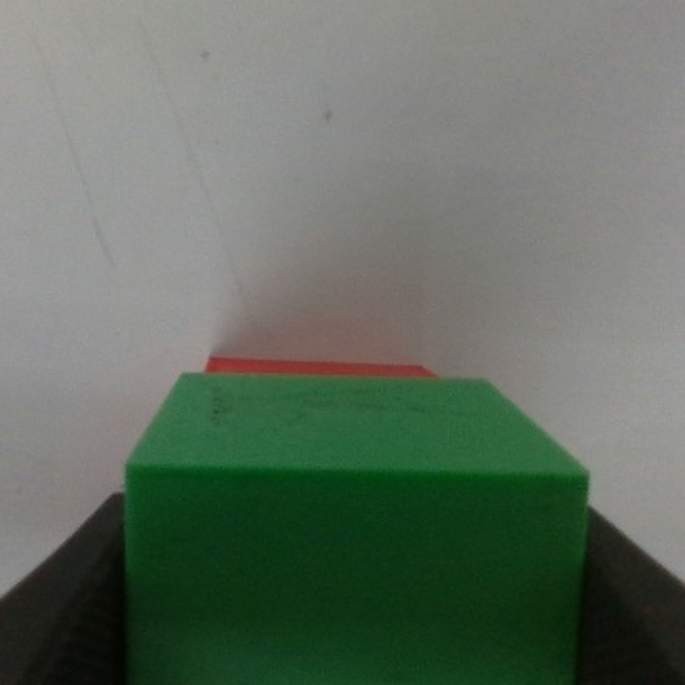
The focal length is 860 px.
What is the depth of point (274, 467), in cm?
9.5
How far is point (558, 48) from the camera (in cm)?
19.1
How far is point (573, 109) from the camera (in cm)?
19.3
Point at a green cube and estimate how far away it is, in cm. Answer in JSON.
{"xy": [351, 524], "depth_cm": 9.6}
